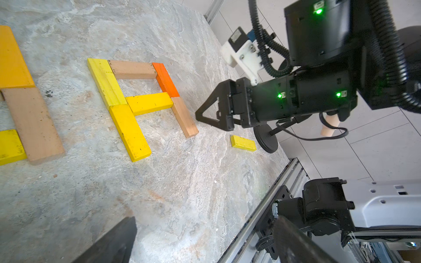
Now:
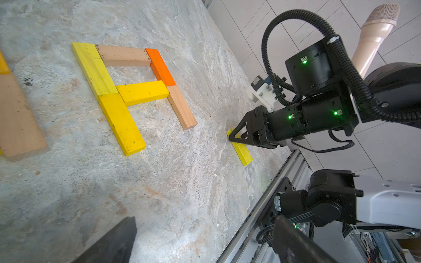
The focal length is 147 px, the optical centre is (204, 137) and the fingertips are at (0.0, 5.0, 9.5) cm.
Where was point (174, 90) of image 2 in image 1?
[177, 101]
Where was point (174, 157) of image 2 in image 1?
[177, 163]
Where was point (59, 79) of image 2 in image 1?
[75, 91]
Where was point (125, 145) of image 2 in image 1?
[133, 152]
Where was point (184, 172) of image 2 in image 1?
[185, 178]
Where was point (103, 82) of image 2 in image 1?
[114, 94]
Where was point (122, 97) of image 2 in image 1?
[130, 107]
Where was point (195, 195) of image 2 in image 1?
[196, 200]
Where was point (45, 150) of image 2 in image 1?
[62, 155]
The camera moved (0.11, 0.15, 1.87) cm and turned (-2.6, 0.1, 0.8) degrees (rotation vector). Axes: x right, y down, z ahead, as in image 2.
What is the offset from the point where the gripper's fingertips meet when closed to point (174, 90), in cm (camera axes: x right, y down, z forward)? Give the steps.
Match in image 1: (177, 101)
Lens distortion: small
With the camera's turn undone = (177, 101) rotated by (2.6, -0.1, -0.8) degrees = (176, 94)
Disparity in y = 94 - 90 = 4 px, too small to triangulate
Depth ≈ 30.1 cm
Right of the camera ≈ -6.2 cm
Down from the camera ≈ -9.0 cm
Offset = (right, down, depth) - fingertips = (-6.2, -9.0, 30.1) - (0.0, 5.0, 9.5) = (-6.2, -14.0, 20.6) cm
Between the fingers? no
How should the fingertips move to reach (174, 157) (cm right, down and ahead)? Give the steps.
Match in image 1: (177, 163)
Lens distortion: small
With the camera's turn undone = (177, 163) rotated by (2.6, -0.1, -0.8) degrees = (177, 157)
Disparity in x = 177 - 174 = 3 px, too small to triangulate
Depth ≈ 25.6 cm
Right of the camera ≈ -5.2 cm
Down from the camera ≈ 3.2 cm
Offset = (right, down, depth) - fingertips = (-5.2, 3.2, 25.6) - (0.0, 5.0, 9.5) = (-5.2, -1.8, 16.1) cm
Between the fingers? no
